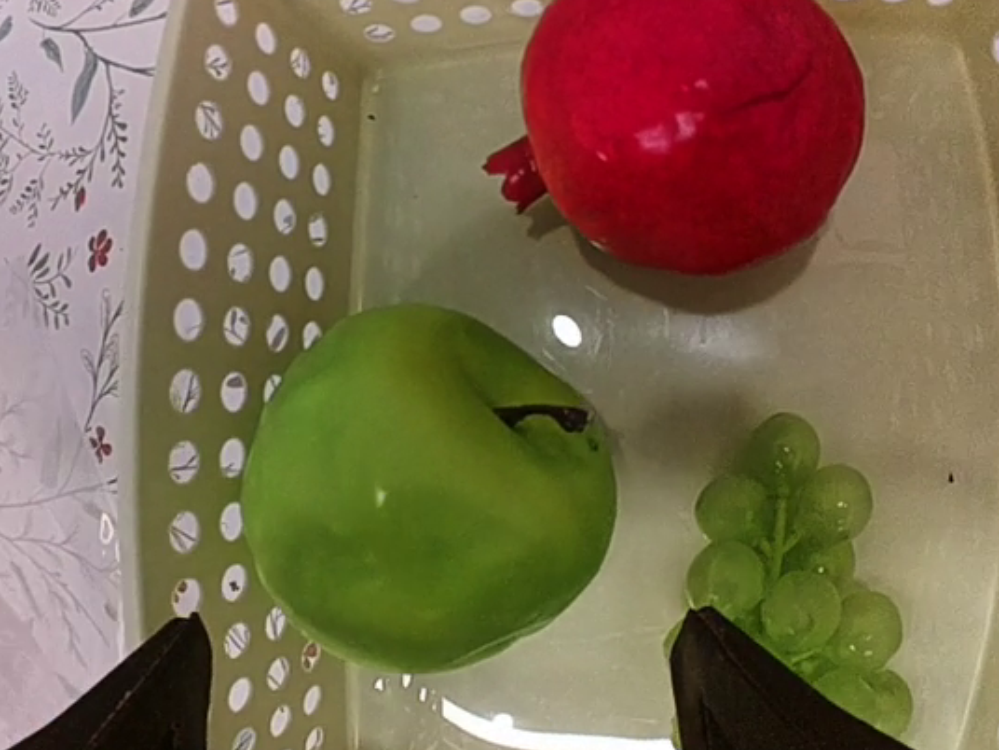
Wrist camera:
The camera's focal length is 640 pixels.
Prompt: Distance, please: fingertips to the green apple seen at column 433, row 480. (Unit: centimeters)
Response: 2.9 cm.

